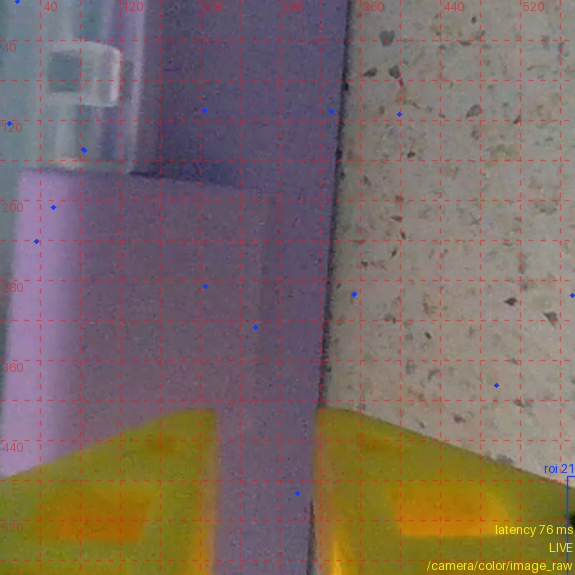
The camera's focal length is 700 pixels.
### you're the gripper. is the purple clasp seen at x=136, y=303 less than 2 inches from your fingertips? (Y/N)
Y

